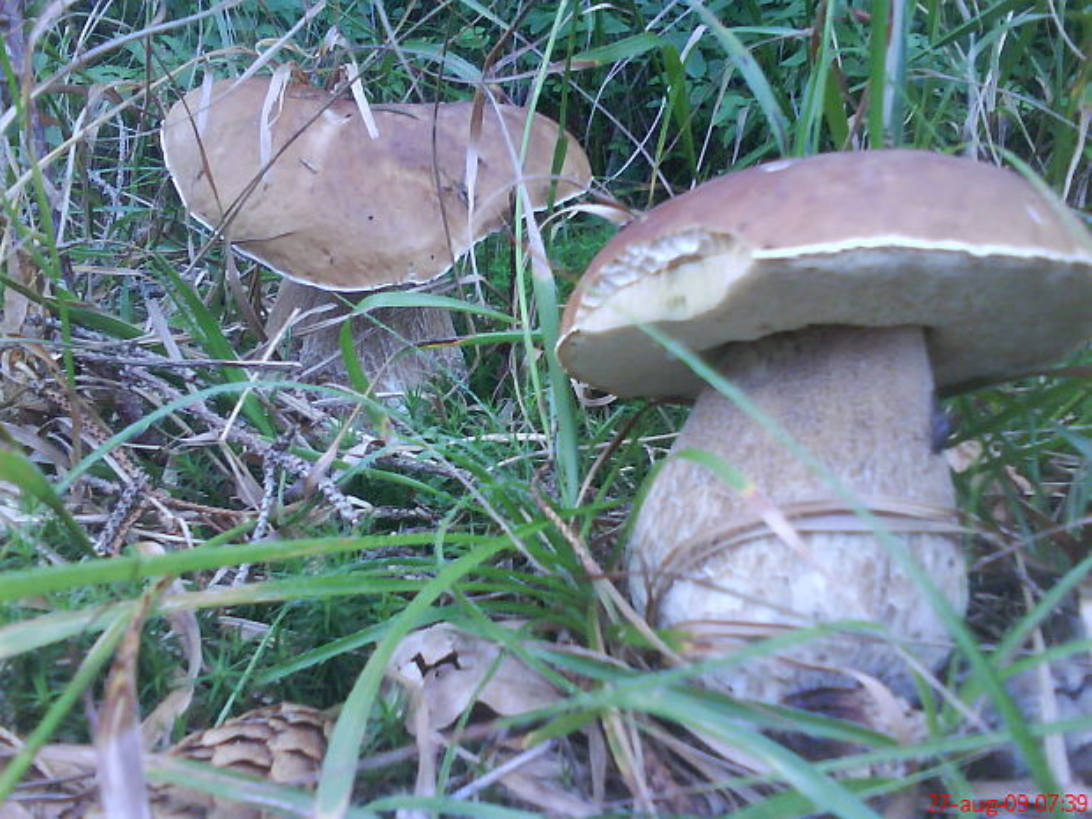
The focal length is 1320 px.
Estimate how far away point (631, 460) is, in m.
0.469
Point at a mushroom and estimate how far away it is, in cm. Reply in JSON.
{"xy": [833, 383], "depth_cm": 36.7}
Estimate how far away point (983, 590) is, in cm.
37.9
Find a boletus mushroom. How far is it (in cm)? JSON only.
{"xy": [360, 201], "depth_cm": 54.6}
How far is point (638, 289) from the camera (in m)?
0.341
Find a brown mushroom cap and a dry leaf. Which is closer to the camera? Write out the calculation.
Brown mushroom cap: pixel (839, 266), depth ≈ 31.1 cm
Dry leaf: pixel (465, 675), depth ≈ 35.7 cm
Depths: 31.1 < 35.7
Closer to the camera: brown mushroom cap
